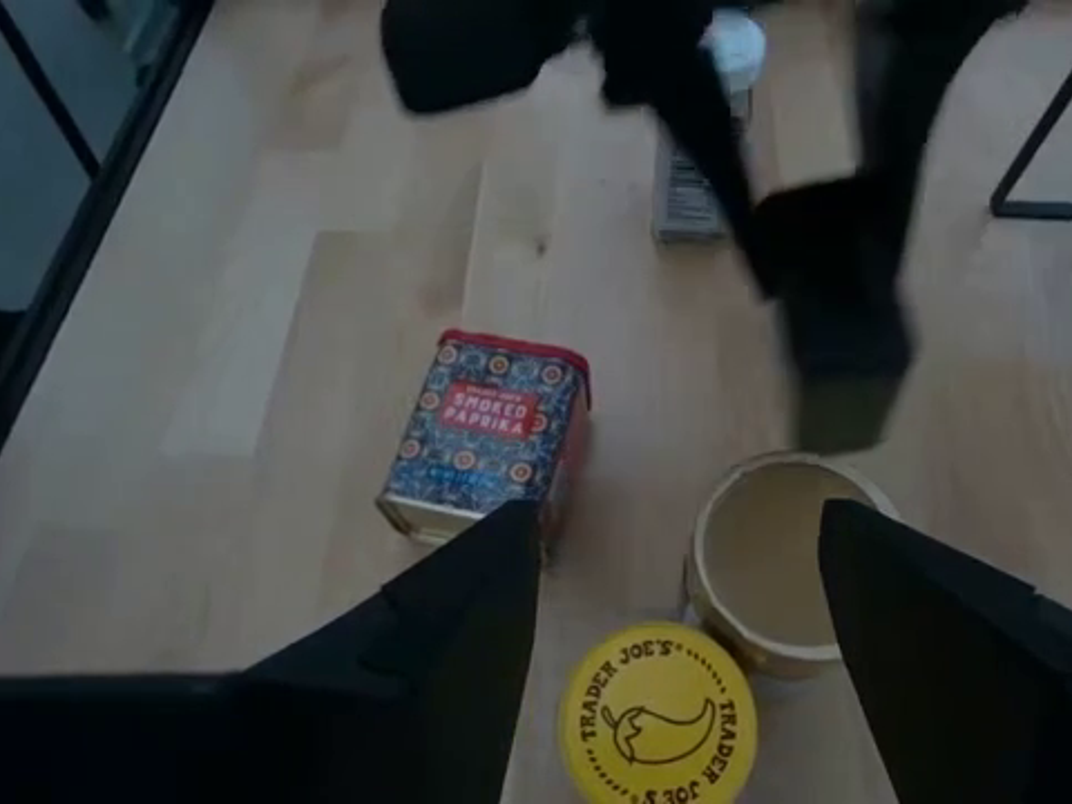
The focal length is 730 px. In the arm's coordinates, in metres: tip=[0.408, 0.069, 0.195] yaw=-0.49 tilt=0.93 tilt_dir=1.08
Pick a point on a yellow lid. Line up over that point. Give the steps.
Yellow lid: at (657, 715)
Spot straight below the gripper: (654, 663)
Error right in the image ≈ 0.000 m
Error up in the image ≈ -0.013 m
Image right, in the arm's axes = (cos(yaw), sin(yaw)) = (cos(-0.49), sin(-0.49)) = (0.882, -0.471)
Image up, in the arm's axes = (-sin(yaw), cos(yaw)) = (0.471, 0.882)
Move = error right * image right + error up * image up = 0.000 * (0.882, -0.471) + (-0.013) * (0.471, 0.882) = (-0.006, -0.011) m
Target = tip + move = (0.408, 0.069) + (-0.006, -0.011) = (0.402, 0.058) m
Distance to move = sqrt((-0.006)^2 + (-0.011)^2) = 0.013 m
Lined up before the move (within 0.02 m)? 0.013 < 0.02, so yes
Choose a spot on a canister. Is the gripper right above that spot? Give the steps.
Canister: at (787, 557)
Spot straight below the gripper: (654, 663)
Error right in the image ≈ 0.036 m
Error up in the image ≈ 0.027 m
Image right, in the arm's axes = (cos(yaw), sin(yaw)) = (cos(-0.49), sin(-0.49)) = (0.882, -0.471)
Image up, in the arm's axes = (-sin(yaw), cos(yaw)) = (0.471, 0.882)
Move = error right * image right + error up * image up = 0.036 * (0.882, -0.471) + 0.027 * (0.471, 0.882) = (0.044, 0.007) m
Target = tip + move = (0.408, 0.069) + (0.044, 0.007) = (0.452, 0.076) m
Distance to move = sqrt(0.044^2 + 0.007^2) = 0.045 m
Lined up (within 0.02 m)? 0.045 >= 0.02, so no
